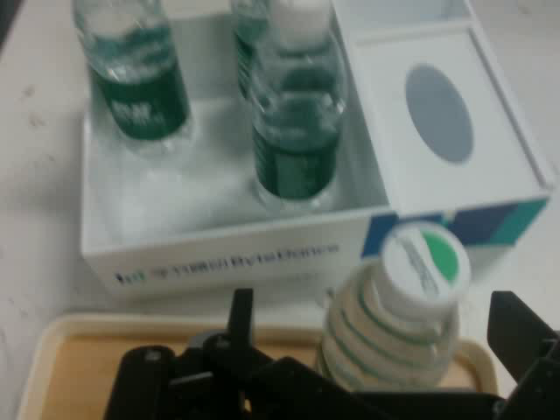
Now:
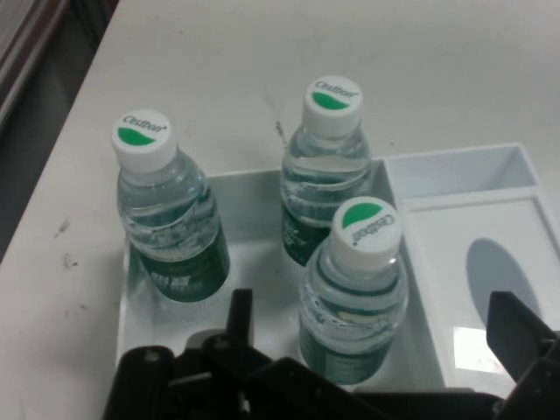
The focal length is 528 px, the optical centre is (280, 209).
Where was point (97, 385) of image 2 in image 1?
[69, 222]
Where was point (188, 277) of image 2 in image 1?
[149, 107]
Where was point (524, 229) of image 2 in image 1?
[460, 56]
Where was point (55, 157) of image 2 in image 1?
[16, 31]
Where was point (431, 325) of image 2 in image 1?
[373, 136]
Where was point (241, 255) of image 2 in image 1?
[202, 110]
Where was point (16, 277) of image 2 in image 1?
out of view
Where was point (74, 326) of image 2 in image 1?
[44, 175]
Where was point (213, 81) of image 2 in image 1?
out of view
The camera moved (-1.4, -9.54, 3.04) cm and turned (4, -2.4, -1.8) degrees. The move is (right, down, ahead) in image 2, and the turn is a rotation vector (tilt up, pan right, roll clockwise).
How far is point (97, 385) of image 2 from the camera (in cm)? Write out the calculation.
Same point in image 1: (69, 222)
Lens distortion: small
Without the rotation = (69, 222) rotated by (-4, 2.4, 1.8) degrees = (93, 252)
Parallax in y = 252 − 385 = -133 px
Pixels from centre = 252 − 209 = 43 px
Depth = (focal length × move down − pixels from centre × move ahead) / parallax = (528 × (-9.54) − 43 × 3.04) / (-133) = (-5037.12 − 130.72) / (-133) = -5167.84 / (-133) = 38.9 cm
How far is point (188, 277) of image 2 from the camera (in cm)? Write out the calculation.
Same point in image 1: (149, 107)
Lens distortion: small
Without the rotation = (149, 107) rotated by (-4, 2.4, 1.8) degrees = (176, 142)
Parallax in y = 142 − 277 = -135 px
Pixels from centre = 142 − 209 = -67 px
Depth = (focal length × move down − pixels from centre × move ahead) / parallax = (528 × (-9.54) − (-67) × 3.04) / (-135) = (-5037.12 − (-203.68)) / (-135) = -4833.44 / (-135) = 35.8 cm
